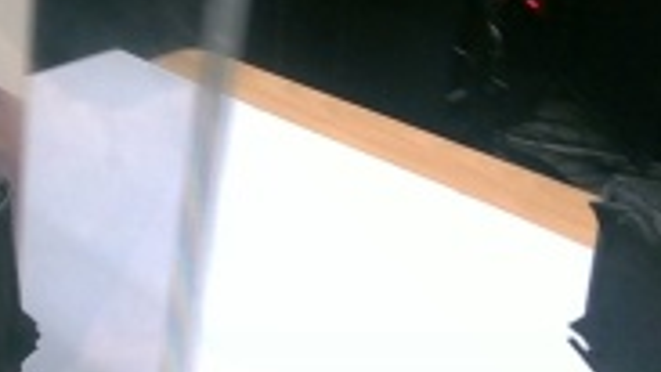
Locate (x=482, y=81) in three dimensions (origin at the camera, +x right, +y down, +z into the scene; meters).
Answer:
(0.363, -0.257, 1.977)

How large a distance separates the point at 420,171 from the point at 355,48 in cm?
125.6

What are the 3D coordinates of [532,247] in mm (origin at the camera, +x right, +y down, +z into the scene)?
(124, 38, 512)

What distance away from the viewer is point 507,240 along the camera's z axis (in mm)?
518

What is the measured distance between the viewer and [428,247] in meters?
0.503

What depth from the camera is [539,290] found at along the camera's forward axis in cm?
47.3

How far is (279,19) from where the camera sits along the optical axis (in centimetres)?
176.2

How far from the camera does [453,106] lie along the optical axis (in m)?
1.900

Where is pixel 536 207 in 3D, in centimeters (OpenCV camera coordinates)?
(14.6, 1.5, 59.1)

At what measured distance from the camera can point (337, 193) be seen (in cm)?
55.3

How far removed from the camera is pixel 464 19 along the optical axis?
1819 mm

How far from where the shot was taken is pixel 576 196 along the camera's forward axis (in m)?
0.610

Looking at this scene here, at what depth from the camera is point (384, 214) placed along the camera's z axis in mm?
533
